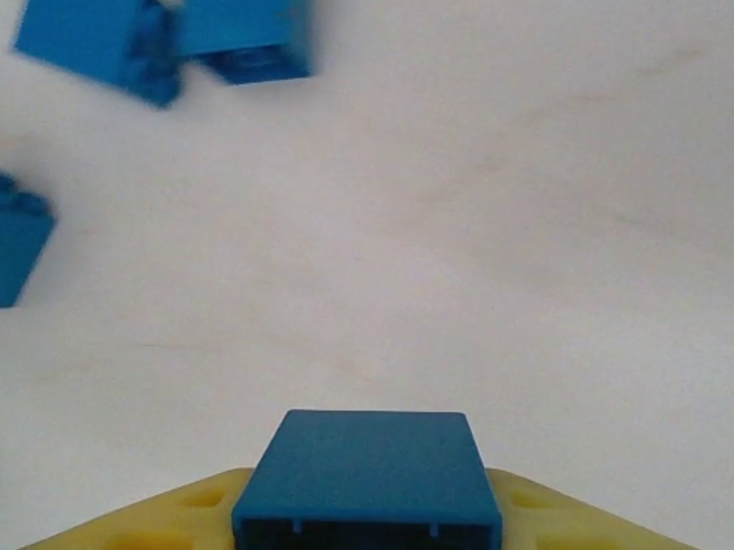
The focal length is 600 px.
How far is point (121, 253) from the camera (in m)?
0.213
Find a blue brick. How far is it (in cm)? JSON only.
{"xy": [94, 25], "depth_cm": 17.8}
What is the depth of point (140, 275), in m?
0.212
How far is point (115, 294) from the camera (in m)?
0.214
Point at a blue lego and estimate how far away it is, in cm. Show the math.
Position in the image: (367, 517)
Opposite edges: (235, 532), (500, 532)
Size in pixels = 500 - 235 = 265 px
Actual size: about 3.1 cm
Depth = focal length * actual size / size in pixels = 600 * 3.1 / 265 = 7.0 cm
